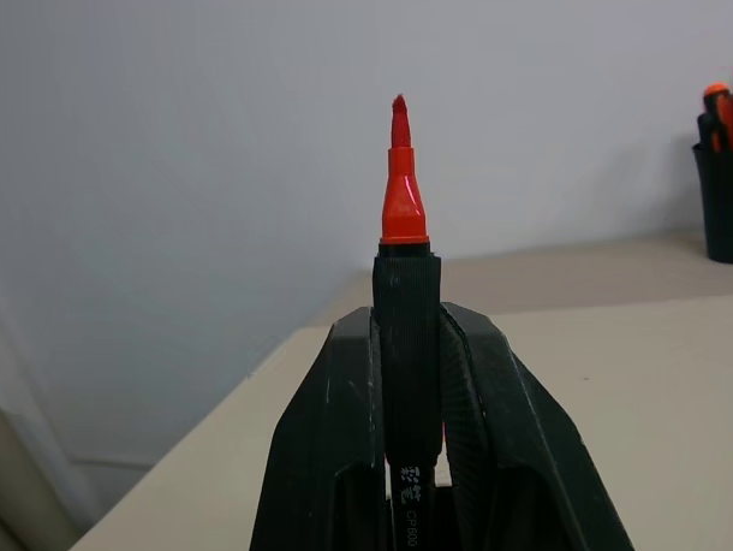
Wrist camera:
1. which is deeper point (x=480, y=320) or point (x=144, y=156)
Point (x=144, y=156)
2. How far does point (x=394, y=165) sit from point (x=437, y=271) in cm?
2.4 cm
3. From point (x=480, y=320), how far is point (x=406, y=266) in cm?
1.8 cm
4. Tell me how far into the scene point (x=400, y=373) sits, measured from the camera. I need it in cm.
9.1 cm
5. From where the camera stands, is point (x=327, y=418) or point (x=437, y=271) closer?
Point (x=327, y=418)
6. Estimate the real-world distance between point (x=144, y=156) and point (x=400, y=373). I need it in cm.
87.2 cm
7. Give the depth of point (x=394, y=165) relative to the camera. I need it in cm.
10.0 cm
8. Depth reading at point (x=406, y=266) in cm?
9.4 cm
